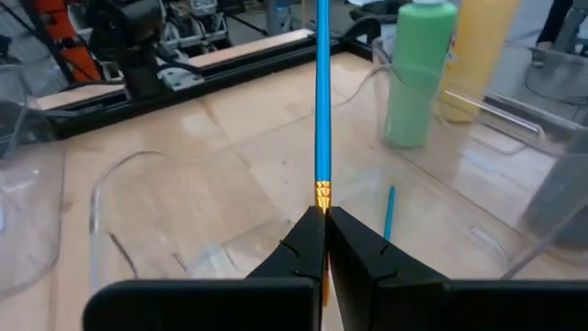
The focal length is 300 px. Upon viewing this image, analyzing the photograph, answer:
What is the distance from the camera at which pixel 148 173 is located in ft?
1.115

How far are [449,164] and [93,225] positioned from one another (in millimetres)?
364

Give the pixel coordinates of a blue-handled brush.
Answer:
(322, 91)

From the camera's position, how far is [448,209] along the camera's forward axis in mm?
267

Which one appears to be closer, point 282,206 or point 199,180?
point 282,206

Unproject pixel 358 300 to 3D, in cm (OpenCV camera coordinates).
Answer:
(1.5, 3.1, 6.8)

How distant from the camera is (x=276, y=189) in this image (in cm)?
30.3

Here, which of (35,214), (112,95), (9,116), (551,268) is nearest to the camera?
(551,268)

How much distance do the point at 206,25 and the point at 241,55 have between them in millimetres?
1627

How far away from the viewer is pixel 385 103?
1.071ft

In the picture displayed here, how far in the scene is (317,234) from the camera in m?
0.079

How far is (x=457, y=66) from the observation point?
0.328m

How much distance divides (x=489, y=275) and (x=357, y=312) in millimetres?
202

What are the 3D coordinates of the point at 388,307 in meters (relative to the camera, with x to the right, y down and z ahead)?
(0.016, 0.025, 0.052)

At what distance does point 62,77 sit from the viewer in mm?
2080

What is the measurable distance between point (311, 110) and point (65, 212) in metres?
0.311

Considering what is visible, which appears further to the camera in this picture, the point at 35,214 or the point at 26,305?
the point at 35,214

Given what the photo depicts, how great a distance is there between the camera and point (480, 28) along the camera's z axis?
0.966 feet
